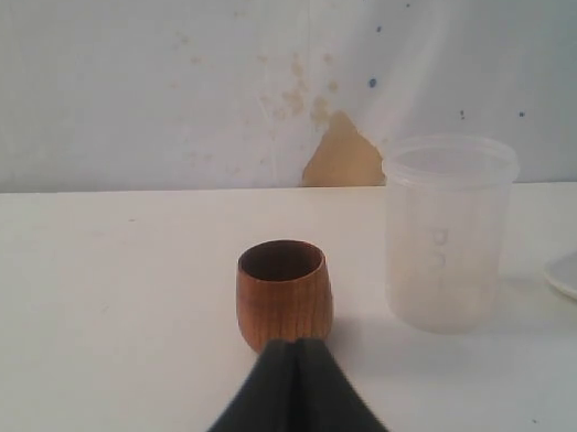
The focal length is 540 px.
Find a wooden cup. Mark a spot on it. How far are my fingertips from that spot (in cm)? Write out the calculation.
Where the fingertips would meet: at (292, 369), depth ≈ 12.0 cm
Wooden cup: at (282, 287), depth ≈ 36.5 cm
Ahead = object depth - fingertip depth = 36.5 - 12.0 = 24.5 cm
Right of the fingertips ≈ -0.3 cm
Down from the fingertips ≈ 1.0 cm
Distance = √(ahead² + right² + down²) = √(24.5² + (-0.3)² + 1.0²) = 24.5 cm
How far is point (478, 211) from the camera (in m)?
0.38
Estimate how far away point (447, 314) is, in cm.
43.0
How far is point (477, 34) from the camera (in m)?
0.67
